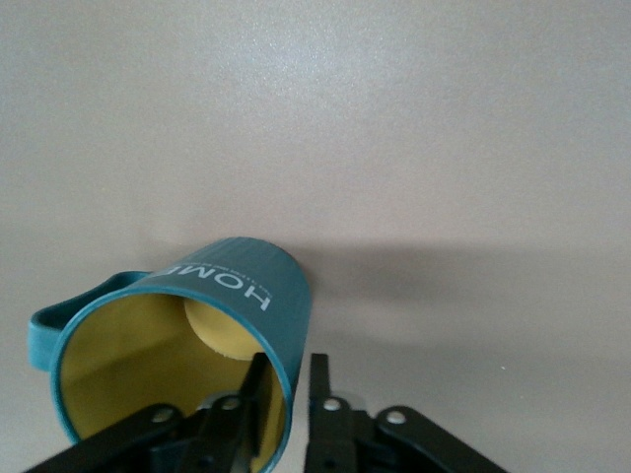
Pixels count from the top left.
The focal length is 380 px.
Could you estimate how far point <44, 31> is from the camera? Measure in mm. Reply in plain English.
The camera is 201 millimetres from point <44, 31>.
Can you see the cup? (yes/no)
yes
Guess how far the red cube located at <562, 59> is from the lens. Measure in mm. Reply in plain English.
There isn't a red cube in this view.
